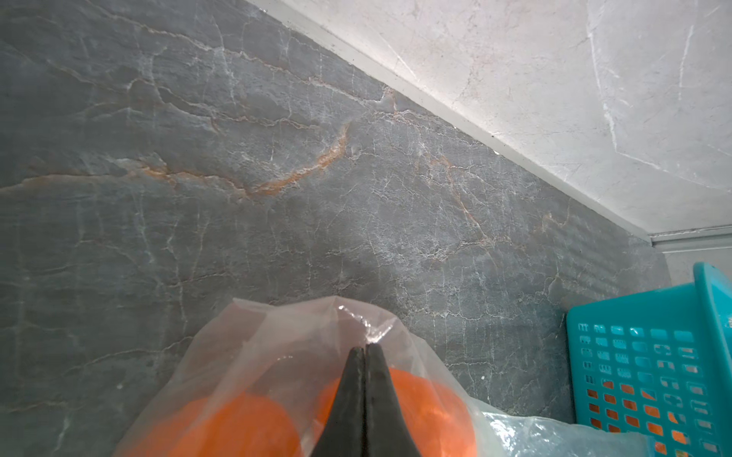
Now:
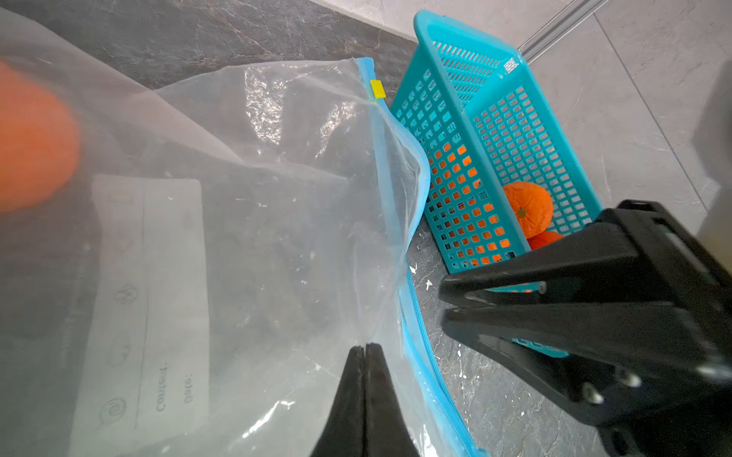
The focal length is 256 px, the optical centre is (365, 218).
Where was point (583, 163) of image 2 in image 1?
out of view
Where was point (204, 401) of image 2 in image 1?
out of view
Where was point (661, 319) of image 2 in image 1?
out of view
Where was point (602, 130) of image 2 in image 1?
out of view
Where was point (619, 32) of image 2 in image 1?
out of view
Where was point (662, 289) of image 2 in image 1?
out of view
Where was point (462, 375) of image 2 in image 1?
out of view
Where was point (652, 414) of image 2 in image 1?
out of view
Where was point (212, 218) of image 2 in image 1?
out of view
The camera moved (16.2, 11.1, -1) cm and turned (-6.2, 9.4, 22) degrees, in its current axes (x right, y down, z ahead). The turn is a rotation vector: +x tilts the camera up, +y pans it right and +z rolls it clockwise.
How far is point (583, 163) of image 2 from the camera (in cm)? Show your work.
Match in image 1: out of view, so can't triangulate
Depth ≈ 59.0 cm
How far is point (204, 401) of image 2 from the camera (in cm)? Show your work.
Match in image 1: out of view, so can't triangulate
Depth ≈ 14.7 cm
